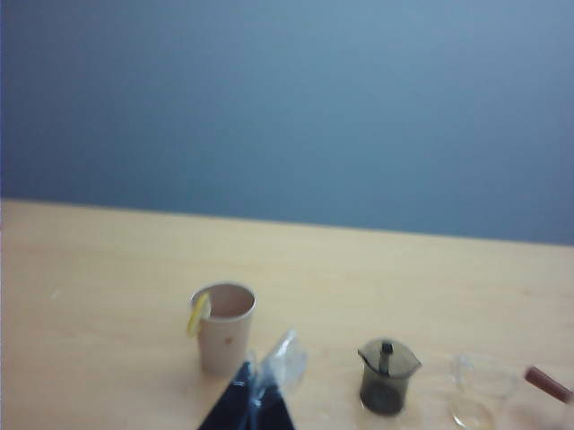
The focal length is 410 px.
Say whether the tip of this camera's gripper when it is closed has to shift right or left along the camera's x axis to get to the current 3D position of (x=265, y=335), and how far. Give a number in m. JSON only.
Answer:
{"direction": "left", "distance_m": 0.031}

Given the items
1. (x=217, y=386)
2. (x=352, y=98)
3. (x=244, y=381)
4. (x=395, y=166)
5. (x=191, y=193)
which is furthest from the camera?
(x=191, y=193)

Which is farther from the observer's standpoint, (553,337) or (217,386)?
(553,337)

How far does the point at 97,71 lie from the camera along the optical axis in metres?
0.768

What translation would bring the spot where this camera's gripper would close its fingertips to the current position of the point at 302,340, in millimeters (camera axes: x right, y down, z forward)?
(20, 134, 464)

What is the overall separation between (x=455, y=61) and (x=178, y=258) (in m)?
0.602

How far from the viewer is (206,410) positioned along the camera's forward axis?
0.452m

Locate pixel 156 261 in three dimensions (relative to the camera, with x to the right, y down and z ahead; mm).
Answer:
(-243, 80, 719)

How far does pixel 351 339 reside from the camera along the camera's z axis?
56.7cm

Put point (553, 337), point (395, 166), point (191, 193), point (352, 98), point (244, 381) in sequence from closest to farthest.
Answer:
point (244, 381) < point (553, 337) < point (352, 98) < point (395, 166) < point (191, 193)

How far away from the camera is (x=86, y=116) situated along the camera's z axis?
80.6cm

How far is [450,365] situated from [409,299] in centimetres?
14.1

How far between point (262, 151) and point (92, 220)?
0.376m

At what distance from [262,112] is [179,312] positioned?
0.400 metres

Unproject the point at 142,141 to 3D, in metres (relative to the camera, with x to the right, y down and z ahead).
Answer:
(-0.307, -0.151, 0.822)

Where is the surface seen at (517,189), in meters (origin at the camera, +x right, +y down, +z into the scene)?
(0.444, -0.053, 0.815)

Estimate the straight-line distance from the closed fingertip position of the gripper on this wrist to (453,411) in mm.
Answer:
457

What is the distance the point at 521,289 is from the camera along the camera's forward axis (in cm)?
70.0

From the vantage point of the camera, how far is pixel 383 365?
463mm

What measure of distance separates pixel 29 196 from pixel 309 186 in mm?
614

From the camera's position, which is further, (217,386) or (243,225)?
(243,225)

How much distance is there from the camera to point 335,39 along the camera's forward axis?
0.718 metres

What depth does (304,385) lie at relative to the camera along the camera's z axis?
1.607 feet

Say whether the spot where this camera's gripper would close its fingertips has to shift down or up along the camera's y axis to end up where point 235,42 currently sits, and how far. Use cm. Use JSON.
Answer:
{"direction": "up", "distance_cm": 34.9}

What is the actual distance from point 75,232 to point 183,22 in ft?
1.452

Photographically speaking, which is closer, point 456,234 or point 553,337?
point 553,337

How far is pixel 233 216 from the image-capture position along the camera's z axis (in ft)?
2.899
